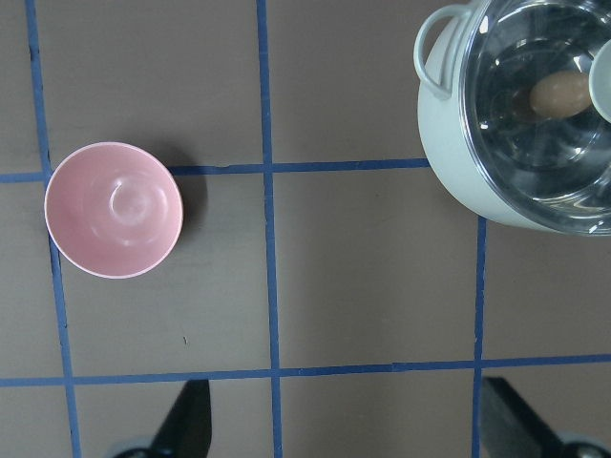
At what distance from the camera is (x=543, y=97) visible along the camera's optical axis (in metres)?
0.421

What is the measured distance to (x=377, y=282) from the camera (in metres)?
0.503

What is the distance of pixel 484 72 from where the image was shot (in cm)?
43.7

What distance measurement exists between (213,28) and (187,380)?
392mm

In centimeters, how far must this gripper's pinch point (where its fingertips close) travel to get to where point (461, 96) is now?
27.0

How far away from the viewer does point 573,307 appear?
0.512m

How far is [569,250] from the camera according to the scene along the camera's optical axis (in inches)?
19.81

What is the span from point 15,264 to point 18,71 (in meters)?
0.209

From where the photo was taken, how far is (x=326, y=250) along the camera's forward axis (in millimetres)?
497

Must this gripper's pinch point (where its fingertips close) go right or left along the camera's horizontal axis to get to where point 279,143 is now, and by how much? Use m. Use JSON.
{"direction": "left", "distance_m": 0.045}

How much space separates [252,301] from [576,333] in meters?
0.380

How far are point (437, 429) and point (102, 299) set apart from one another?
420 millimetres

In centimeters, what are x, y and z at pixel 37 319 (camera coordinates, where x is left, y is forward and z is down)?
(30.8, 49.9, 10.3)

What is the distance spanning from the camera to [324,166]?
0.484m

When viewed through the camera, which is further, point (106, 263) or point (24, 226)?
point (24, 226)

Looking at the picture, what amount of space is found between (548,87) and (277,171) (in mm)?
279

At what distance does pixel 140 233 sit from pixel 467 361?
1.311 feet

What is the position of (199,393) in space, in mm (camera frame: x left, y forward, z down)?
(34, 134, 50)

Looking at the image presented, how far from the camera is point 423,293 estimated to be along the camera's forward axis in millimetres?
506

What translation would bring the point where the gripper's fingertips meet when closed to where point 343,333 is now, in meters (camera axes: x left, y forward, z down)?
(-0.027, 0.349, 0.063)

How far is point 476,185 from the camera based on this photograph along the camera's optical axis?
37.5cm

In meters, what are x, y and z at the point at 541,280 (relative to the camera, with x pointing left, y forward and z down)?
(-0.267, 0.507, 0.060)

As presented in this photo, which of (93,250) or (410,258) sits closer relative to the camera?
(93,250)

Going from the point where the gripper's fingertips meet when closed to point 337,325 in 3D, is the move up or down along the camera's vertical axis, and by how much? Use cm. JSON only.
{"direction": "down", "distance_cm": 5.4}

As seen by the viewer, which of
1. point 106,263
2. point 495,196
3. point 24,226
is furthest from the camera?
point 24,226

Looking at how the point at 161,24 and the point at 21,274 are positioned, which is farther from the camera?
the point at 21,274

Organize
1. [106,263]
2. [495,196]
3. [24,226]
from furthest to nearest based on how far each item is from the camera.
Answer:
[24,226] > [106,263] > [495,196]
